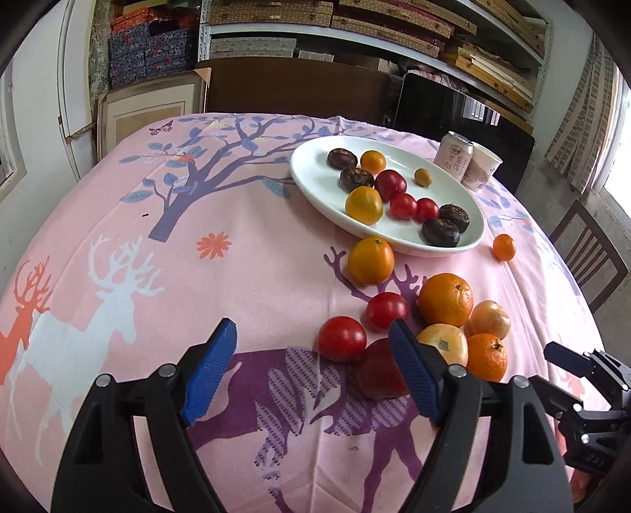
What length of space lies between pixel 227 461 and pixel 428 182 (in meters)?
0.395

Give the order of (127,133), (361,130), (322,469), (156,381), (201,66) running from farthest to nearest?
(127,133) → (201,66) → (361,130) → (322,469) → (156,381)

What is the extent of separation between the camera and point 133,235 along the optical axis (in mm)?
193

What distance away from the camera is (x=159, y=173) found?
272mm

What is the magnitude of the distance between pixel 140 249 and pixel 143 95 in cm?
113.4

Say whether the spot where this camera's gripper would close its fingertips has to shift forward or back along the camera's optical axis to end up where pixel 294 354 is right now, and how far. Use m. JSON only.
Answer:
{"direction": "forward", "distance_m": 0.022}

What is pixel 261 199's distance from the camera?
0.255 meters

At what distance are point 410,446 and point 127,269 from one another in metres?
0.257

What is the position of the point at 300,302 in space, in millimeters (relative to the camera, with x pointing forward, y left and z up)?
(179, 9, -32)

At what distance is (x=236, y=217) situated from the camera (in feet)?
0.757

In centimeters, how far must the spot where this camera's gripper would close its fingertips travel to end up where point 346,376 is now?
5.0

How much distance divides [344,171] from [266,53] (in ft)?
3.305

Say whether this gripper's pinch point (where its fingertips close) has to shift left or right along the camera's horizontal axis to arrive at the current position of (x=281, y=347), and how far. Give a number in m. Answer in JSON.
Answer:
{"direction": "left", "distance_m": 0.020}

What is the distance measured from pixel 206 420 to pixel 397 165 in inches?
15.92

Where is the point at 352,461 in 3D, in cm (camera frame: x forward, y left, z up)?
(10.7, -2.4, -12.1)

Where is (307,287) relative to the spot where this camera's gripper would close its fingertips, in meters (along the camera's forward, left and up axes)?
(0.058, 0.004, 0.014)

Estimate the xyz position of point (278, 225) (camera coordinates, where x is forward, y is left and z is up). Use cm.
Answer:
(23.2, 3.2, 3.4)

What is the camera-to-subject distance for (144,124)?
81.3 centimetres

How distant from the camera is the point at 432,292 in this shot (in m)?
0.166

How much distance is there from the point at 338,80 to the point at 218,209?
0.992 m

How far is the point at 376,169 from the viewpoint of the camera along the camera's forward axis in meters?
0.312

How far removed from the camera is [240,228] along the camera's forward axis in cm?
22.1

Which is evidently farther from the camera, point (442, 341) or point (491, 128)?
point (491, 128)

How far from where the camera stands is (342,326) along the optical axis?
0.470 ft

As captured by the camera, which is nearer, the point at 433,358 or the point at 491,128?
the point at 433,358

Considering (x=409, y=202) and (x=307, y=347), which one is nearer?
(x=307, y=347)

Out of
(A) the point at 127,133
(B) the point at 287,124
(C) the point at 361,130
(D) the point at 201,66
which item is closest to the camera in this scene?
(B) the point at 287,124
